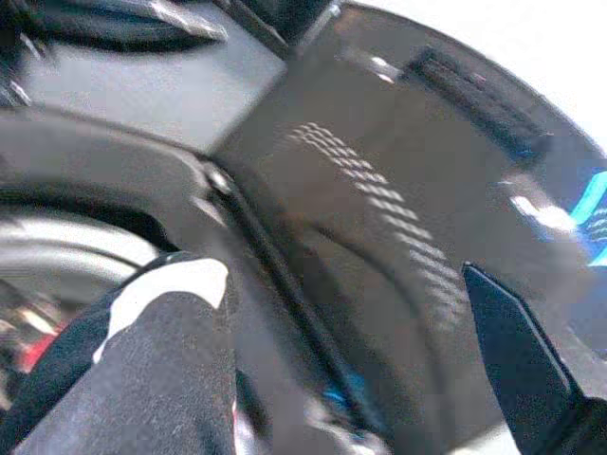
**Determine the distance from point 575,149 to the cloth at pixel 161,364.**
345 mm

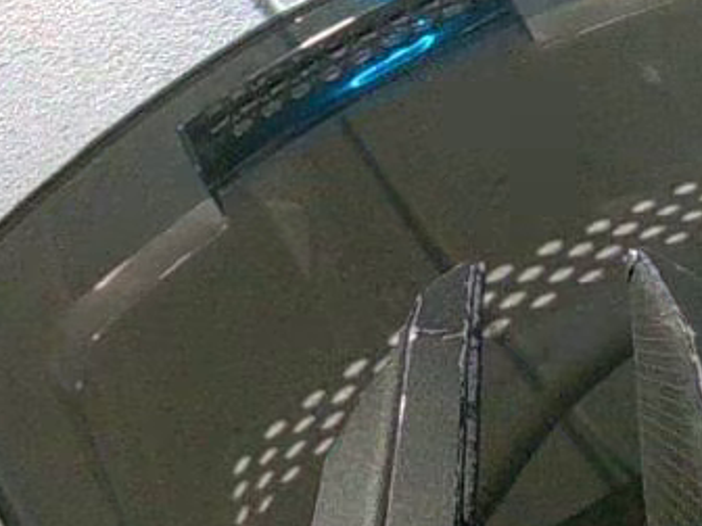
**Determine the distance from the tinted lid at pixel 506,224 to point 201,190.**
130 mm

